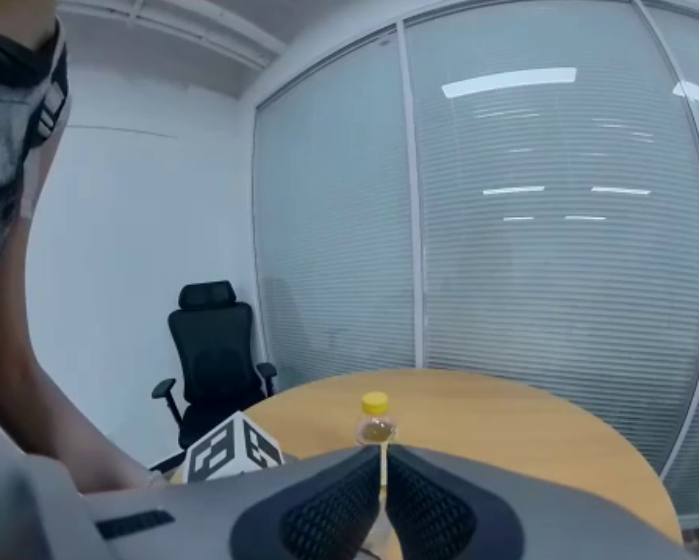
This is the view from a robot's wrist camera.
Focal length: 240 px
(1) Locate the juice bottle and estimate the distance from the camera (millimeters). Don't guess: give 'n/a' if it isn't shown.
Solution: (376,421), 305 millimeters
